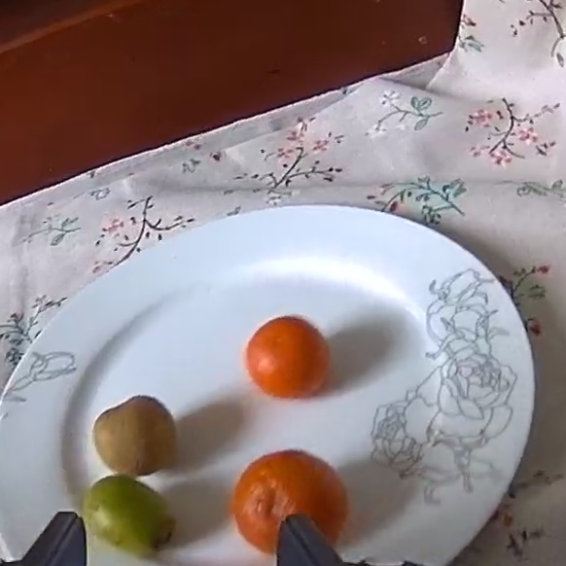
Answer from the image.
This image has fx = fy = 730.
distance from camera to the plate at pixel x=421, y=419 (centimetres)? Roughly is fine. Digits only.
23

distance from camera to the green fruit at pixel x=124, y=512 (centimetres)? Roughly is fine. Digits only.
23

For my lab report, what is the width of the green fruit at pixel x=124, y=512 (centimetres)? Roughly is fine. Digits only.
3

